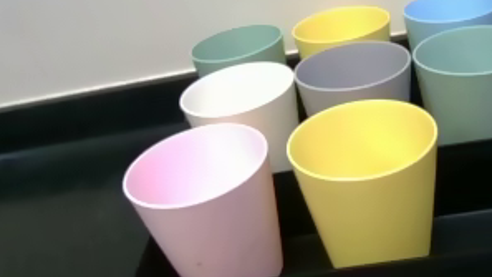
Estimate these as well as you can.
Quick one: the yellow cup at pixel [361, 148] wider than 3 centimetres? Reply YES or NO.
YES
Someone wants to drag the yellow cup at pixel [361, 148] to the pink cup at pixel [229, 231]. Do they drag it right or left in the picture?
left
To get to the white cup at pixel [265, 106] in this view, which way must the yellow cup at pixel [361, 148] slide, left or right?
left
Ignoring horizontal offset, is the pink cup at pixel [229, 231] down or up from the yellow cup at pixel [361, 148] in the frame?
down
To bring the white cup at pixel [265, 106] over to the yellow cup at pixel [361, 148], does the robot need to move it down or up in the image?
down
